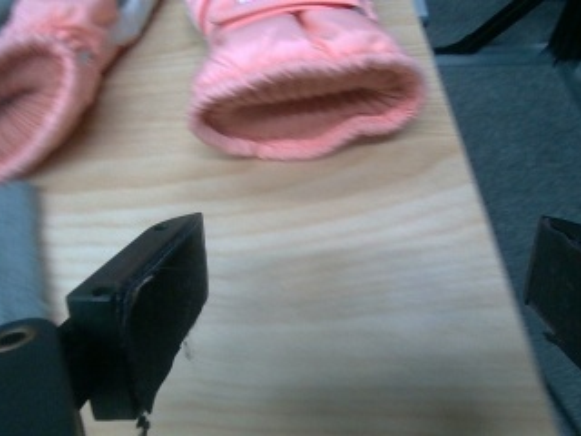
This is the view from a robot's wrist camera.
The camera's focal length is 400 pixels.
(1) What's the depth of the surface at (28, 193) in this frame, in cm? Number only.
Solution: 18.5
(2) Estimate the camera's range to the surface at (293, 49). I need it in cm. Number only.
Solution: 14.7
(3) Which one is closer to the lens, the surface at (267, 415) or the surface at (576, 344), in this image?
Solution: surface at (576, 344)
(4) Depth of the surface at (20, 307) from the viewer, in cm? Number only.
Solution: 15.5
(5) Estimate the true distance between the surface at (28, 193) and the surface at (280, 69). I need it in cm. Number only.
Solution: 12.7
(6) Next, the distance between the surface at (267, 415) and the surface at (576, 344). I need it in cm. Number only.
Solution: 9.1
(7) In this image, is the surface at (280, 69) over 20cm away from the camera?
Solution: no
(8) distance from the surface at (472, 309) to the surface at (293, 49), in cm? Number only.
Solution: 11.5
